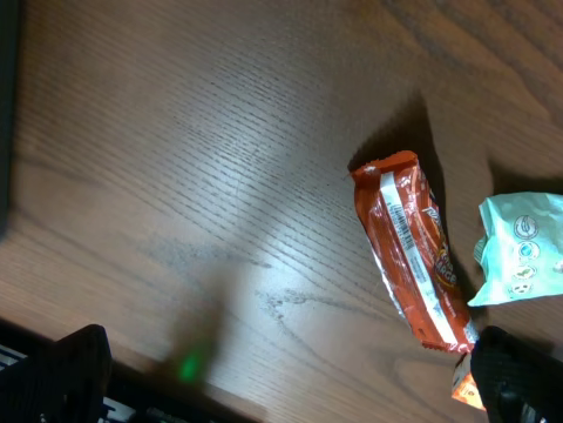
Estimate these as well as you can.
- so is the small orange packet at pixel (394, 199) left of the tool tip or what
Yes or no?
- no
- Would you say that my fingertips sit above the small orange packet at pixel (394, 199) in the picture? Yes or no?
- No.
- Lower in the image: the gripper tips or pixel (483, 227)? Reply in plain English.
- The gripper tips are lower in the image.
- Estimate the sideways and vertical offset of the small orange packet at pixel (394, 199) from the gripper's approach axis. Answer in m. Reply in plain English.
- The alignment correction needed for the small orange packet at pixel (394, 199) in the end effector's frame is 0.065 metres to the right and 0.023 metres down.
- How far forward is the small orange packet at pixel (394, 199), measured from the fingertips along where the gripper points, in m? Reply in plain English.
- Measured along the approach axis, the fingertips are short of the small orange packet at pixel (394, 199) by 0.141 metres.
